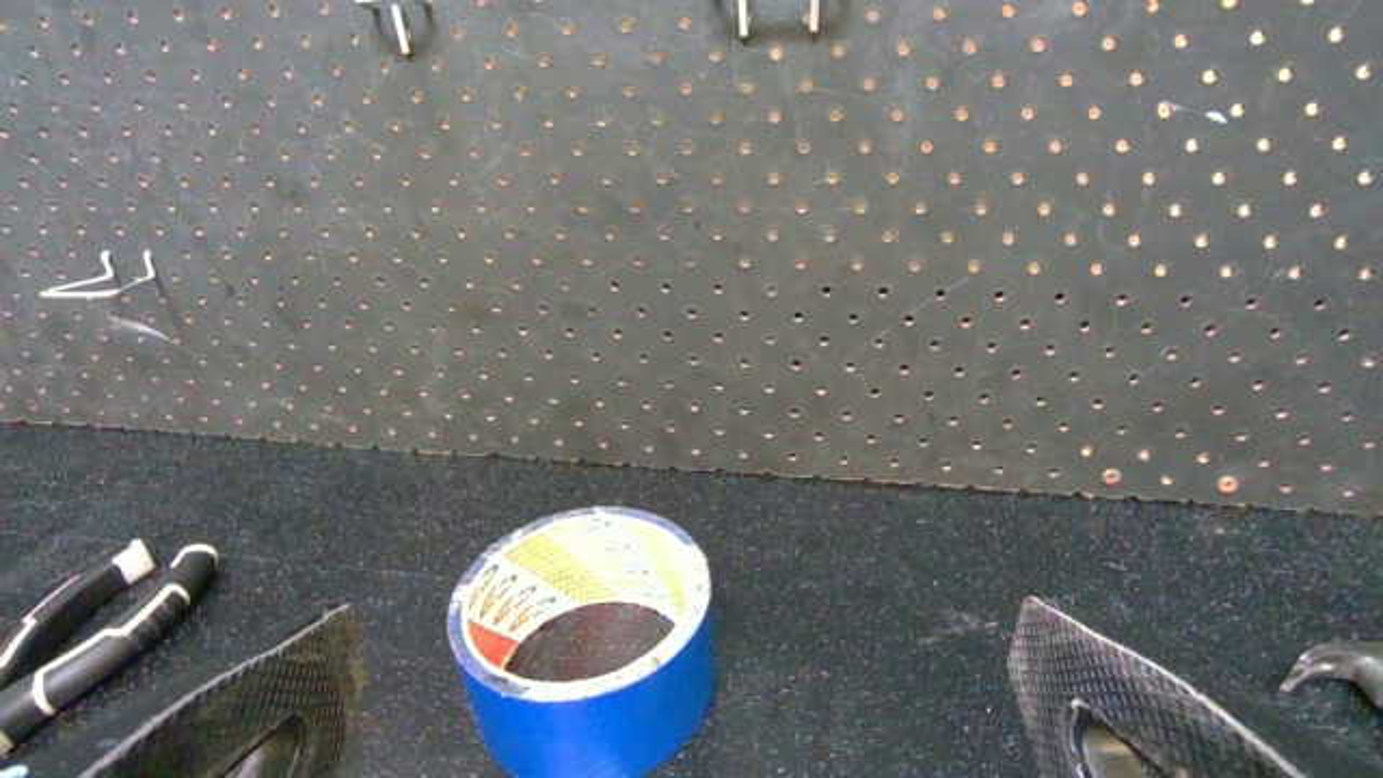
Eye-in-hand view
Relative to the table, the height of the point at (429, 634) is 0cm.
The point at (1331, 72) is 19cm above the table.
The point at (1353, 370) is 8cm above the table.
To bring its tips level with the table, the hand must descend 16cm.
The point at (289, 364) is 5cm above the table.
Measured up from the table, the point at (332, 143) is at 17cm.
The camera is 24cm above the table.
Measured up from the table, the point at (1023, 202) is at 14cm.
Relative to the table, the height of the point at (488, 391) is 4cm.
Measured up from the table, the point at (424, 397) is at 4cm.
